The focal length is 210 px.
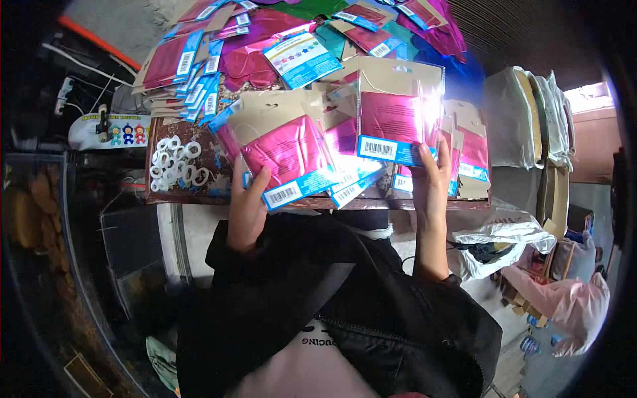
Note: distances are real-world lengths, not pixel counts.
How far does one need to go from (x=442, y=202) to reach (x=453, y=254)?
1.863ft

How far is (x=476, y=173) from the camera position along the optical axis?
1.215ft

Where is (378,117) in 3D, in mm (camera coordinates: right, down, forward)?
(86, -108, 249)

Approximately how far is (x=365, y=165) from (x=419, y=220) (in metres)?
0.134

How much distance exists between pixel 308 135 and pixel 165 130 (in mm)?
384

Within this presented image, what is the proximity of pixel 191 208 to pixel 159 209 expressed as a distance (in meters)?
0.228

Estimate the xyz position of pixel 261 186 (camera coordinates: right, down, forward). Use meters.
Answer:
(-0.073, -0.016, 0.276)

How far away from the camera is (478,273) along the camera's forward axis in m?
0.531

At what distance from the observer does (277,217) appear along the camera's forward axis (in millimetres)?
531

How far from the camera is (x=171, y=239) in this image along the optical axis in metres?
1.001

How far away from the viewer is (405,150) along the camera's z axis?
25.8 centimetres

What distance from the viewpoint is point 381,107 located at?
0.243 m

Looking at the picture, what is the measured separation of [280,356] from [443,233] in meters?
0.293

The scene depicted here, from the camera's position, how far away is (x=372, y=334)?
0.529 ft

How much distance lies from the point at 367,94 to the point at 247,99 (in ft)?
0.555

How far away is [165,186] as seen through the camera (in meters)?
0.386

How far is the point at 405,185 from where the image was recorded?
1.270ft

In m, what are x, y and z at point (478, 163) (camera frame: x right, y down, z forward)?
(0.391, -0.083, 0.367)
